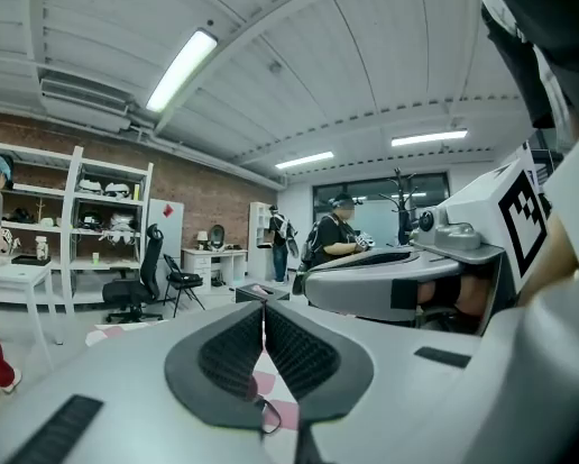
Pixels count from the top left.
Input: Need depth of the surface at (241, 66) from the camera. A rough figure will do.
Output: 1.3m or so.
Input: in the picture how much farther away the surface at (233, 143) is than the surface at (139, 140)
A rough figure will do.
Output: Approximately 1.1m.
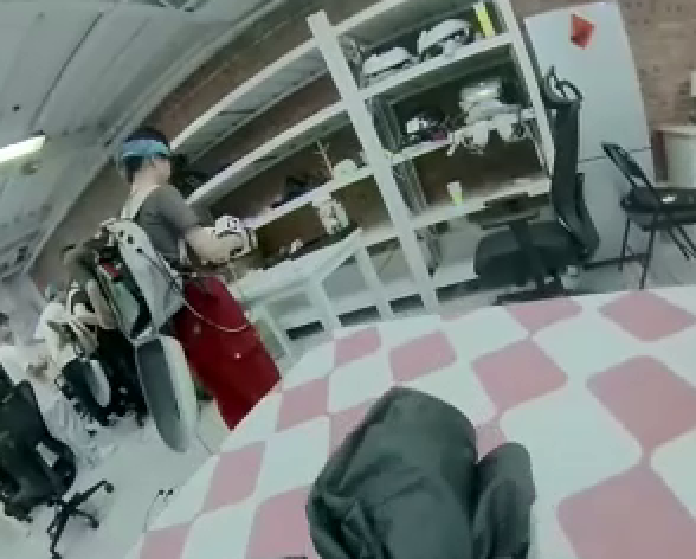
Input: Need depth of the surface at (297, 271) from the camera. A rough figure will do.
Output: 1.5m or so.
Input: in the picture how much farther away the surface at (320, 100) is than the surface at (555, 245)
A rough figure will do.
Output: Approximately 1.5m.
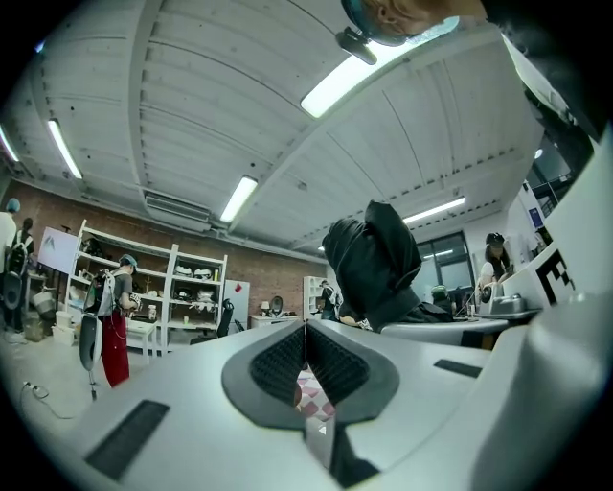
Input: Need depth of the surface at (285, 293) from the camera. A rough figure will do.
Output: 4.2m or so.
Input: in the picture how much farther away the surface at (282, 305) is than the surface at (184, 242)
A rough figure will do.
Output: Approximately 1.1m.
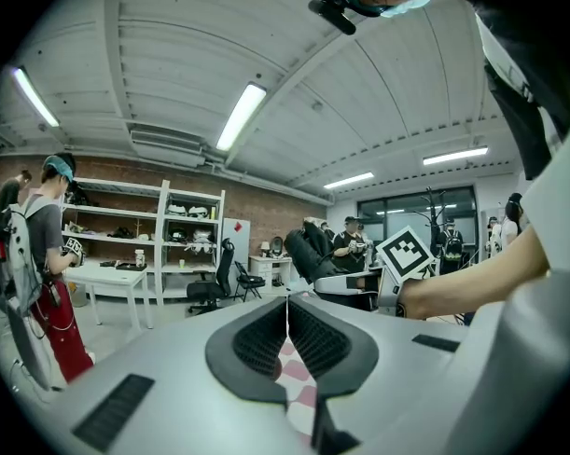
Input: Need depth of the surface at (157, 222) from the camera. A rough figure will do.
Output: 1.7m or so.
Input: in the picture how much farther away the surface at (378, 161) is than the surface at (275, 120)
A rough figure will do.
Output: Approximately 0.8m.
